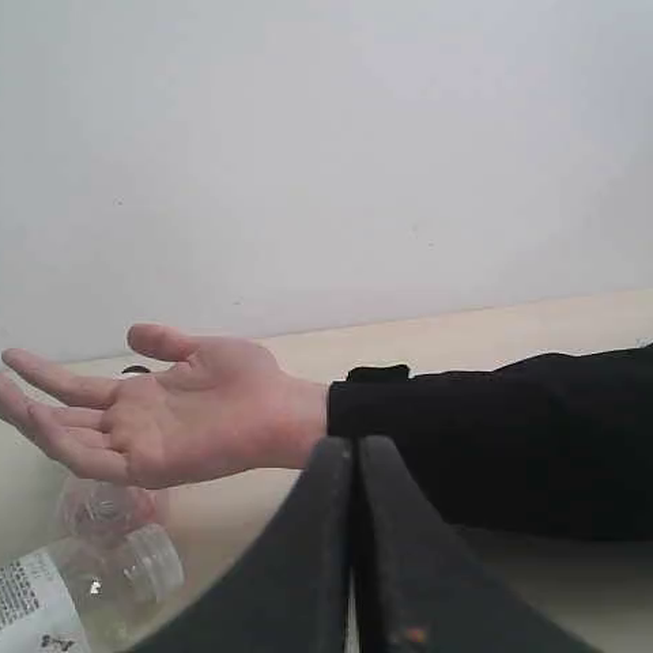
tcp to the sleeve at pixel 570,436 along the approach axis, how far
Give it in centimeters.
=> 16.8 centimeters
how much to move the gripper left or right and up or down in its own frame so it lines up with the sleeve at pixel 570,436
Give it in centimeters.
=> right: 10.5 centimeters / down: 9.6 centimeters
